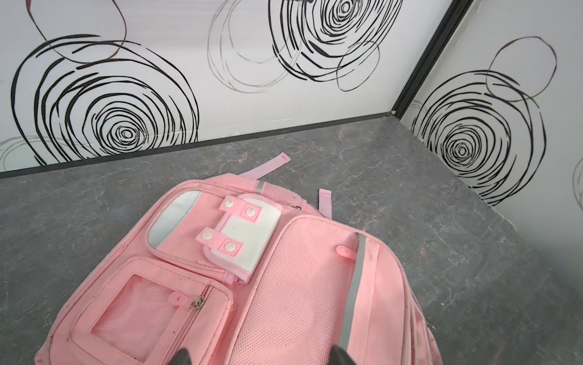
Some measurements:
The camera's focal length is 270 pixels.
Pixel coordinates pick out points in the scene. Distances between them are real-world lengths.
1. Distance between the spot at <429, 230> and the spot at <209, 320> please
19.3 in.
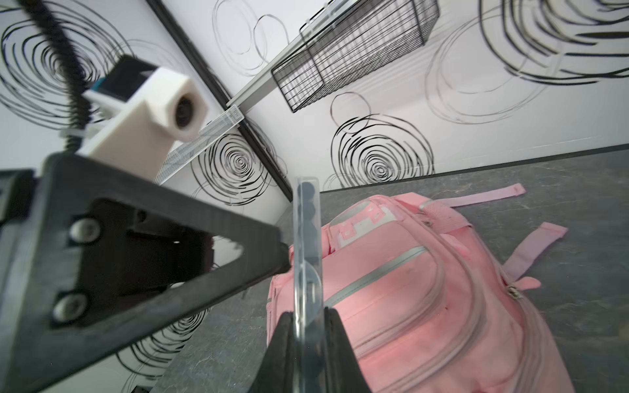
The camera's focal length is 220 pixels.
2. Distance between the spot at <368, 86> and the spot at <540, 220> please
16.5 in.
